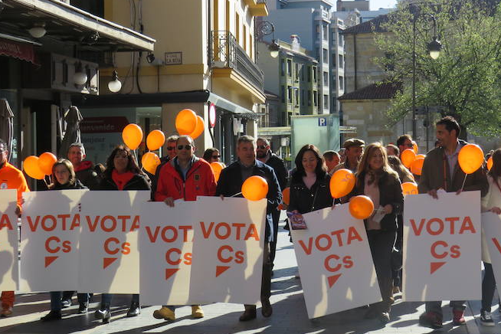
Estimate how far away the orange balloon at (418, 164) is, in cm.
1253.9
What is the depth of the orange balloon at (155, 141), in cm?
1081.2
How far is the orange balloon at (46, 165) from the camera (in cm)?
1003.9
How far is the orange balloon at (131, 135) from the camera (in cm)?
1050.8
